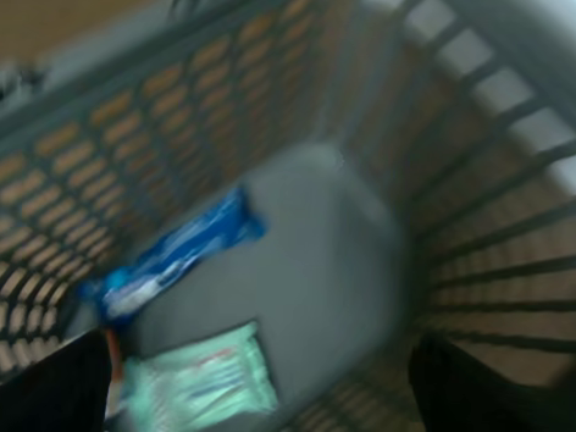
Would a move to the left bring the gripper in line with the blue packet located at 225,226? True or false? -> True
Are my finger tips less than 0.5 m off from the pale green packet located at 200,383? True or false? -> True
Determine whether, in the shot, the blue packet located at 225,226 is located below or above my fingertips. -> Above
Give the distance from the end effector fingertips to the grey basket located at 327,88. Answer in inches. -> 12.9 in
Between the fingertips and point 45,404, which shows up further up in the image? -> The fingertips
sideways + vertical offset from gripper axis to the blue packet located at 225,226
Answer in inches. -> Left by 1.4 in and down by 4.8 in
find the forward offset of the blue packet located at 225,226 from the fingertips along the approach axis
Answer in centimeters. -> 29.6 cm
